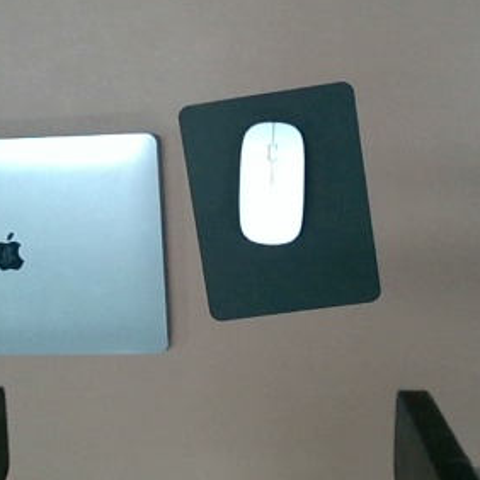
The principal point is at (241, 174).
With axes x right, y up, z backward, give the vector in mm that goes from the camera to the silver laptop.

(-227, -67, -628)

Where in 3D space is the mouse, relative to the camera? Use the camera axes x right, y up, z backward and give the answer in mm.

(28, 23, -597)

